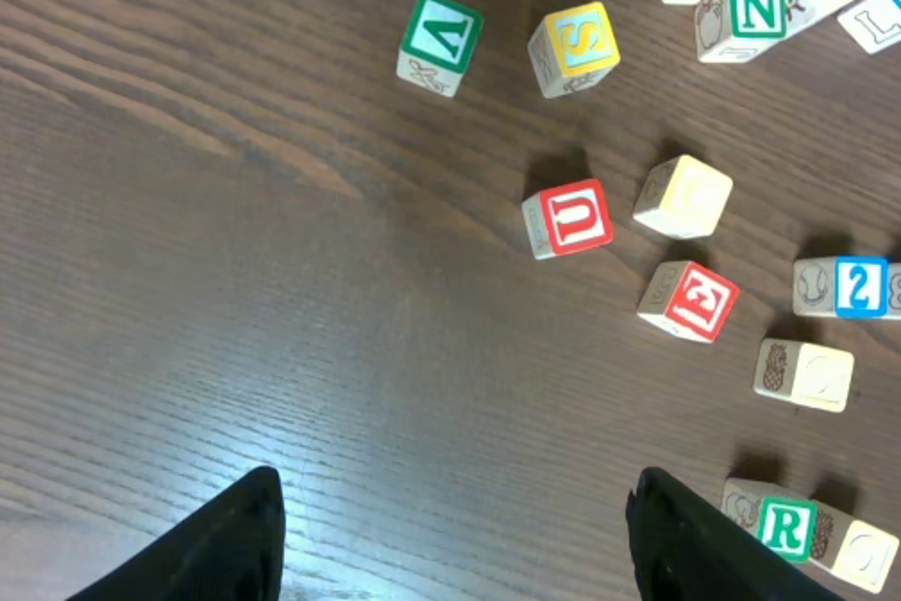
Is the fingertip distance to the pale block near (x=741, y=11) shorter than 0.1 m?
Answer:
No
The yellow-faced cube near (x=682, y=204) sideways from the fingers: how far? Give it in m.
Answer:
Right by 0.107 m
What's the approach-axis offset to the yellow-faced cube near (x=682, y=204) from the fingertips? Give it in m.
Answer:
0.192 m
